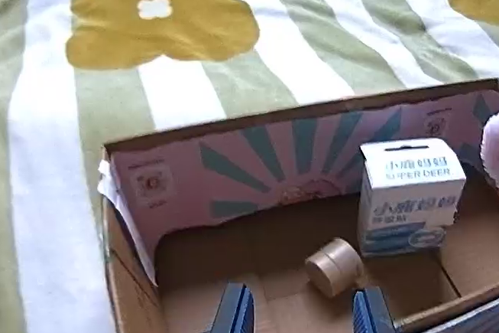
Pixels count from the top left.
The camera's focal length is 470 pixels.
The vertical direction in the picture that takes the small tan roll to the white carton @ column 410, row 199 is up.
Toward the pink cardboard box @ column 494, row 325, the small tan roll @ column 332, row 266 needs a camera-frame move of 4.0in right, 1.3in down and 1.9in back.
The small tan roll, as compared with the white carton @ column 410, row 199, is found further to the left in the image.
